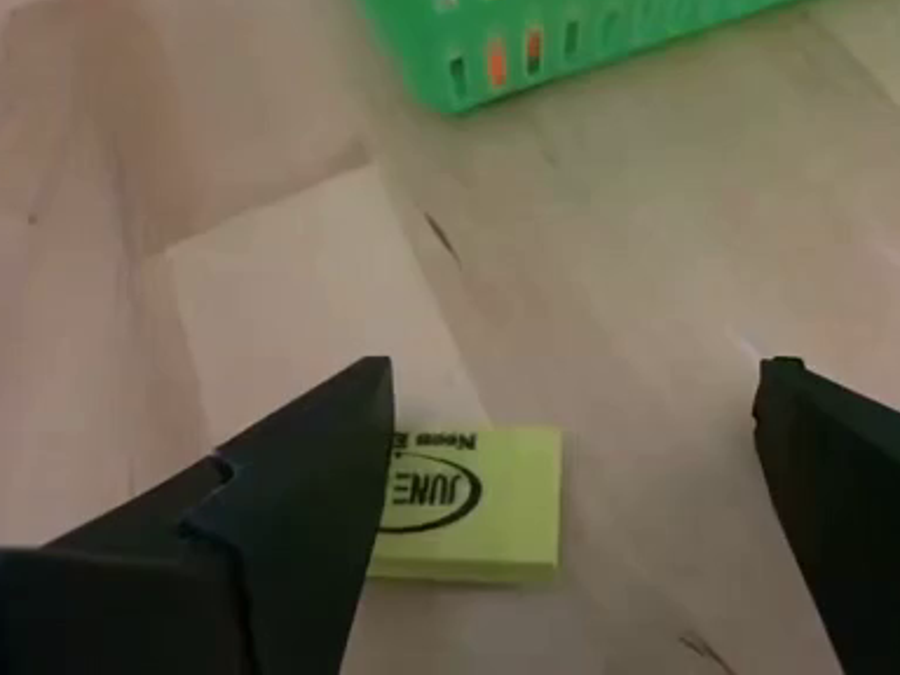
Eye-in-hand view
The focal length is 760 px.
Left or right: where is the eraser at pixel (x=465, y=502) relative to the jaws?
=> Left.
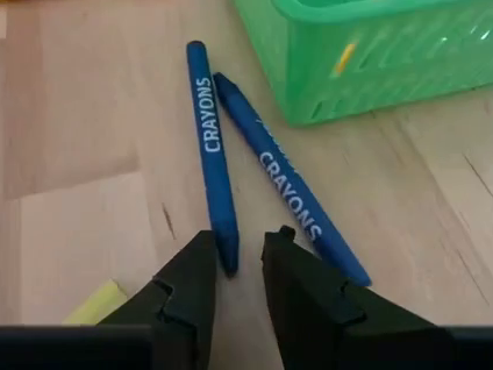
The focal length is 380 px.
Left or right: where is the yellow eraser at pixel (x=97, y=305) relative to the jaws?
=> Left.
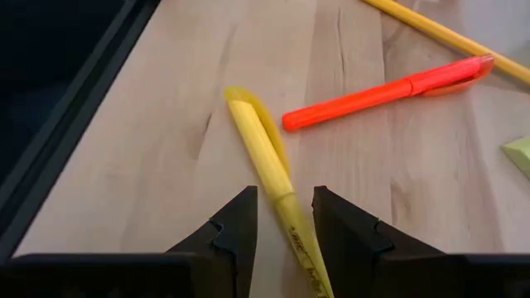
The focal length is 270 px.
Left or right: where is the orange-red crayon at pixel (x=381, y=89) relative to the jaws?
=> Right.
